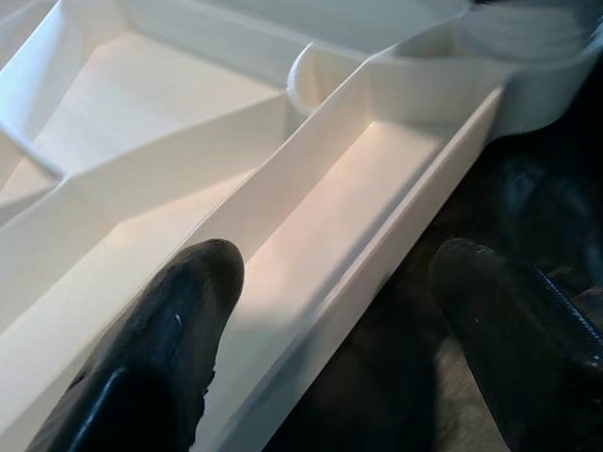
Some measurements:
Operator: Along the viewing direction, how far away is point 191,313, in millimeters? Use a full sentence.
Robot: Point 191,313 lies at roughly 68 millimeters from the camera.
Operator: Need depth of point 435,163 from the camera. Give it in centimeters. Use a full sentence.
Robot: The range from the camera to point 435,163 is 11.6 centimeters.
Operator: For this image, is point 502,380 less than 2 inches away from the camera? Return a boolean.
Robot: false
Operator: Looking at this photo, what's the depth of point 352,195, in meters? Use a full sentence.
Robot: The z-distance from the camera to point 352,195 is 0.147 meters.
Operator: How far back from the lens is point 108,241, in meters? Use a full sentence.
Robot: The distance between the lens and point 108,241 is 0.151 meters.
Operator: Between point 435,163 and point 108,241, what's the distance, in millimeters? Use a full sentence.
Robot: A string stretched from point 435,163 to point 108,241 would measure 126 millimeters.
